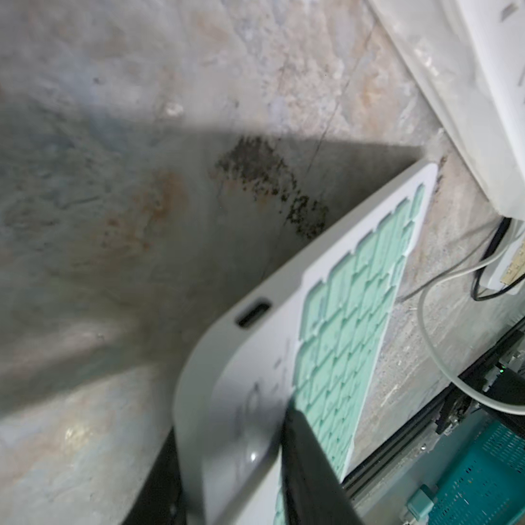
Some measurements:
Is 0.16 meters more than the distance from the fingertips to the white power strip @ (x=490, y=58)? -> yep
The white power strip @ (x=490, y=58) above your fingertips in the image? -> yep
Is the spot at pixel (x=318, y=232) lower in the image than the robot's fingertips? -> nope
